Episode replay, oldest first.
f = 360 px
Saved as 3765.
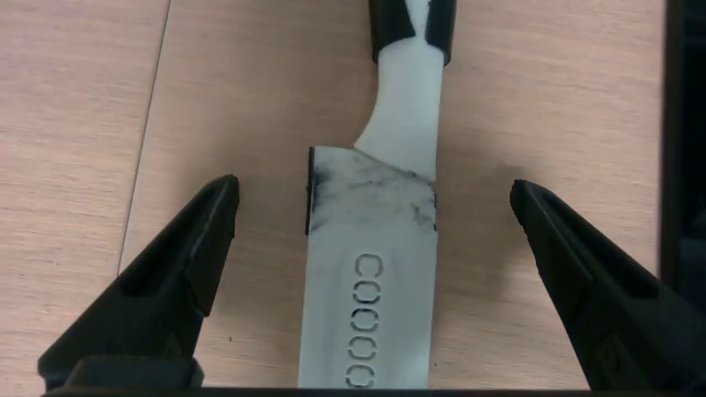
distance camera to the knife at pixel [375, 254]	12 centimetres.
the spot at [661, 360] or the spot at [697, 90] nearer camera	The spot at [661, 360].
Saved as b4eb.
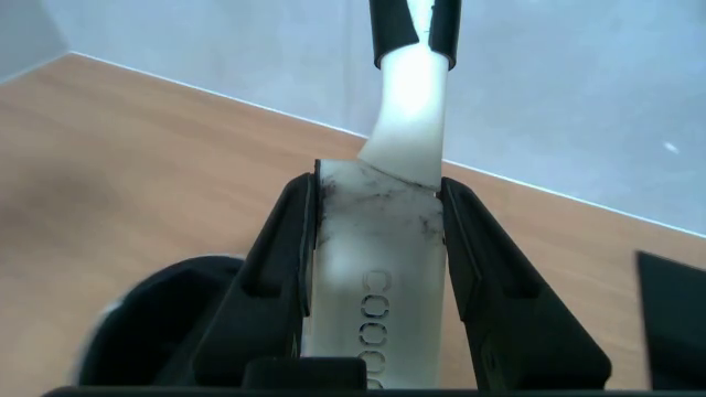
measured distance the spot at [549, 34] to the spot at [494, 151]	18 centimetres.
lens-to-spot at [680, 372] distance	40 centimetres.
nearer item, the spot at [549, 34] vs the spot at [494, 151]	The spot at [549, 34].
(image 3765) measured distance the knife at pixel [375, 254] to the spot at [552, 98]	10 centimetres.
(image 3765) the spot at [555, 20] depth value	15 centimetres.
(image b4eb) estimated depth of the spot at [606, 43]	41 centimetres.
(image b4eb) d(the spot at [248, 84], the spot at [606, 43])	57 centimetres.
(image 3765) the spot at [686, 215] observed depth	14 centimetres.
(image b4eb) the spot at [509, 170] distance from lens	57 centimetres.
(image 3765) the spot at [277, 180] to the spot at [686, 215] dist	16 centimetres.
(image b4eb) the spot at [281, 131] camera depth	74 centimetres.
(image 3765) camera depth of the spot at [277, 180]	14 centimetres.
